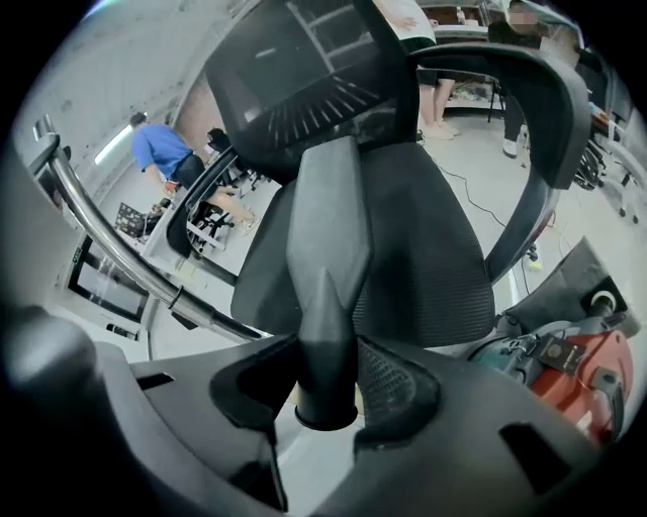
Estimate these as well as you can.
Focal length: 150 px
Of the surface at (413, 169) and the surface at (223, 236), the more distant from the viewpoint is the surface at (223, 236).
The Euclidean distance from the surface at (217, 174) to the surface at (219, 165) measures 0.028 metres.
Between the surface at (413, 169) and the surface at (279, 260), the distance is 0.334 metres.
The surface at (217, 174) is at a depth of 0.328 metres.
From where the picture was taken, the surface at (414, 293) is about 0.169 metres away.
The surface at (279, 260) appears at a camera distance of 0.313 metres.
